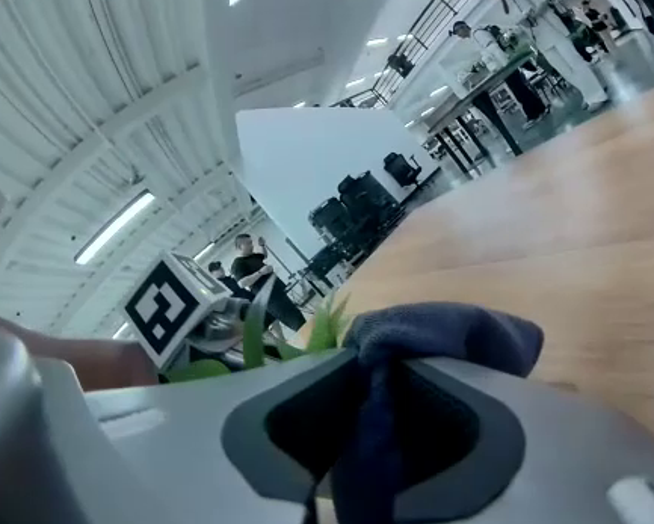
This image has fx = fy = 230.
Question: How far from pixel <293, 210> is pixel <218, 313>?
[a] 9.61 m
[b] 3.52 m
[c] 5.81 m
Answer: b

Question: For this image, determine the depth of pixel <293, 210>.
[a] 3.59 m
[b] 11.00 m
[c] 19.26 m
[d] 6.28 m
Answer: a

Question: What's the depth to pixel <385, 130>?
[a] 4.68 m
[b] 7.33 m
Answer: a

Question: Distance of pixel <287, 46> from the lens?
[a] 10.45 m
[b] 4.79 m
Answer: b

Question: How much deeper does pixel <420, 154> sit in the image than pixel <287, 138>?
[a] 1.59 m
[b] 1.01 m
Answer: b

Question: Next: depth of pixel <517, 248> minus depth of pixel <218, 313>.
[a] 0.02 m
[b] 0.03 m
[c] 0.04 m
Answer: c

